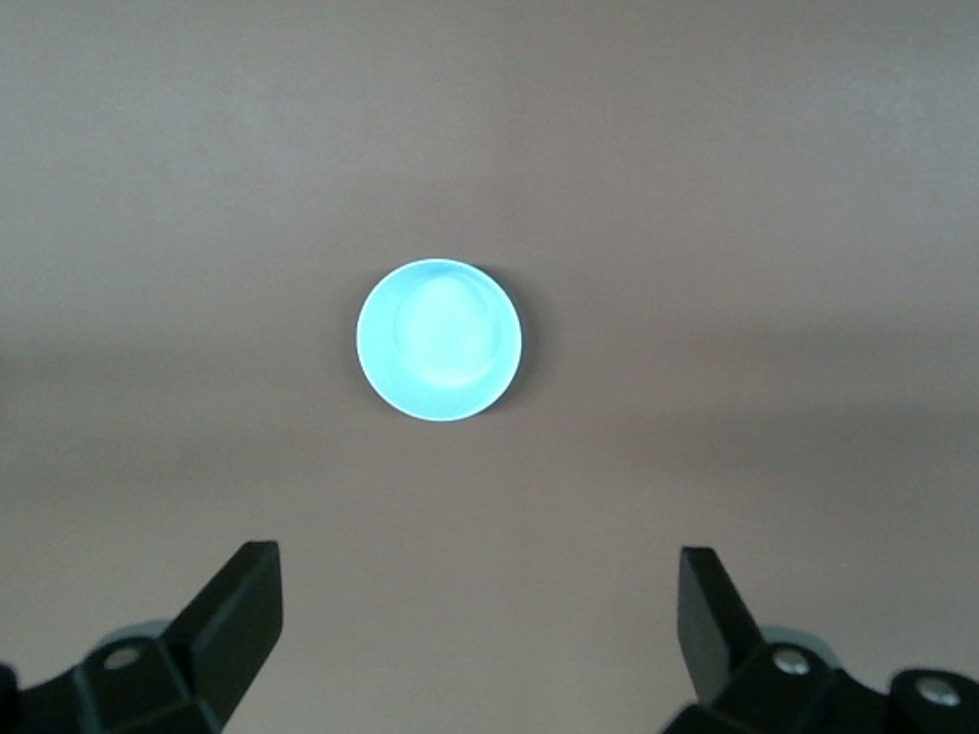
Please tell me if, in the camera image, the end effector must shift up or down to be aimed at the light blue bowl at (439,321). Nudge it up.
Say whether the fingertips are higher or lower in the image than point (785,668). The fingertips are higher in the image.
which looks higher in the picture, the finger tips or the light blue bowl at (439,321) In the picture, the light blue bowl at (439,321) appears higher than the finger tips.
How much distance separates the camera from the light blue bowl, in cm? 53.1 cm or so.
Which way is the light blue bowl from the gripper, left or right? Left, as far as I can tell.
